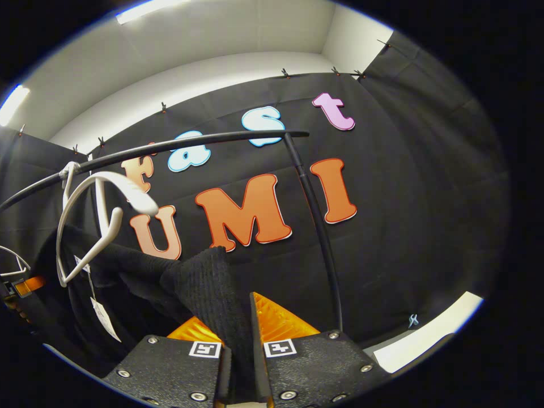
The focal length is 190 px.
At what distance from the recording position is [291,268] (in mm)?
767

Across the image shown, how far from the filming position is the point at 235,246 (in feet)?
2.549

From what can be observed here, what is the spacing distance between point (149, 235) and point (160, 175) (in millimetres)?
376

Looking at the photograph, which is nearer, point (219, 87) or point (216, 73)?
point (219, 87)

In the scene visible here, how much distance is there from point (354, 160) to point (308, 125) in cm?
31.4

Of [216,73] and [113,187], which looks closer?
[113,187]

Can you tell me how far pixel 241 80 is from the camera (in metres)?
1.017

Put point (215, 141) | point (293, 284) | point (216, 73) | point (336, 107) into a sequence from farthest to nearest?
1. point (216, 73)
2. point (336, 107)
3. point (293, 284)
4. point (215, 141)

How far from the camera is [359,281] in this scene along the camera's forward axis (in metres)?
0.763

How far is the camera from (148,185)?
2.712ft

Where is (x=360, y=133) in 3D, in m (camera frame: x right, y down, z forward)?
(0.525, -0.447, 0.867)

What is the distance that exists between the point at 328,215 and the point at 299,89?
89.6 centimetres

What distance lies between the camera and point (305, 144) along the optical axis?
2.807 ft

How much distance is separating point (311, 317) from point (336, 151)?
96.3 cm

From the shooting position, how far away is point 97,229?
27.90 inches

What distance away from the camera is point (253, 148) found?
85.4 centimetres

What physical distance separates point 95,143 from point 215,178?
1.432 meters

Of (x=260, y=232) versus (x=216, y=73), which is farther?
(x=216, y=73)

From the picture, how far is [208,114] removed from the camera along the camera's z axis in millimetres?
916

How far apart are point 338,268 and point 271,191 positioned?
0.523 m

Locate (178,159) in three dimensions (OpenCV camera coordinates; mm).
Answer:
(-491, -279, 852)

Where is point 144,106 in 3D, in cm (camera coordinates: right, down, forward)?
(-118.8, -113.4, 120.2)

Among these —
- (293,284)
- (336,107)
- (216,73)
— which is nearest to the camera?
(293,284)
